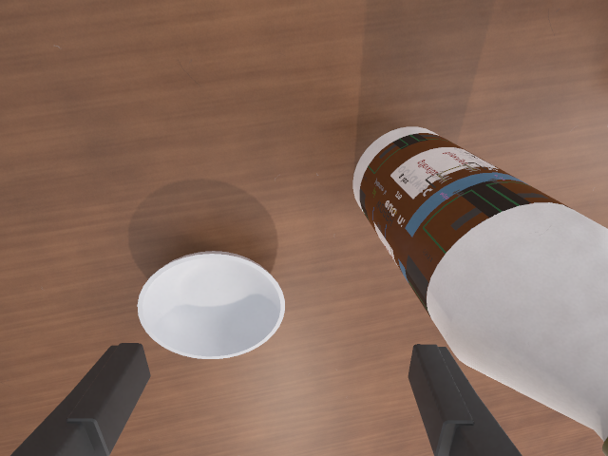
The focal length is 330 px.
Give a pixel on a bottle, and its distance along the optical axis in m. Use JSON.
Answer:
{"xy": [496, 268], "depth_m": 0.102}

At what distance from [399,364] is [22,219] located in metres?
0.32

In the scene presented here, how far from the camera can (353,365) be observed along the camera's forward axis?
315mm

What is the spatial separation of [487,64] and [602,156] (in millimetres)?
123

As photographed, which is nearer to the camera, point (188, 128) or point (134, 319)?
point (188, 128)

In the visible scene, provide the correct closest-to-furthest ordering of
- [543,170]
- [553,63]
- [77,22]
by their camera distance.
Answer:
[77,22] → [553,63] → [543,170]

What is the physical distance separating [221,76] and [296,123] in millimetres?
47

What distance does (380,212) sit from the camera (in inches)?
6.76

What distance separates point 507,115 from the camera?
209 millimetres

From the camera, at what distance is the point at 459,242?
0.383ft

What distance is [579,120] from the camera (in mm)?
218

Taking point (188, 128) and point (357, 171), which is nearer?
point (188, 128)

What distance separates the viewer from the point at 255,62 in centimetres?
17.2

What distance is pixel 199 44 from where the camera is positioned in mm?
165

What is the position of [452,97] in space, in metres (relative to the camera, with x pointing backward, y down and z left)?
(-0.198, -0.078, -0.088)

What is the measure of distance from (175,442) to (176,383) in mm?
94

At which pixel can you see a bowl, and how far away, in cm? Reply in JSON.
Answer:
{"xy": [211, 305], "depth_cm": 24.6}

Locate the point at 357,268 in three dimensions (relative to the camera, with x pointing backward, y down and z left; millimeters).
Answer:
(-255, 31, -41)

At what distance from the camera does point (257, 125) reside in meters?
0.19
